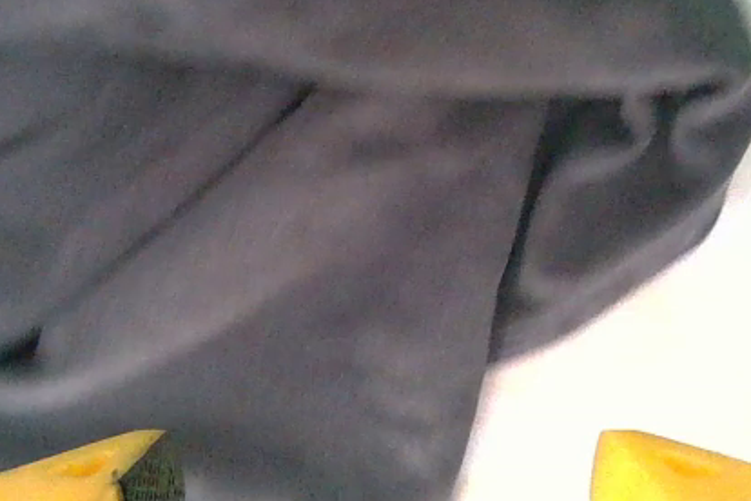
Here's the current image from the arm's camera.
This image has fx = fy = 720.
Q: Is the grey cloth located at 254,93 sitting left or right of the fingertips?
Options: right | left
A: left
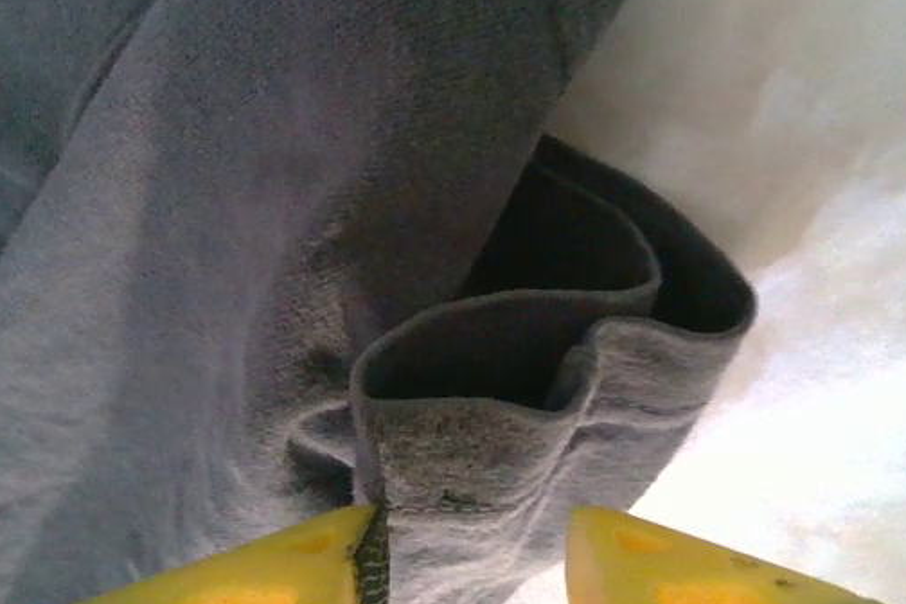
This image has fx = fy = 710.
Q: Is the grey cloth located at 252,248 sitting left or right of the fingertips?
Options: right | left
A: left
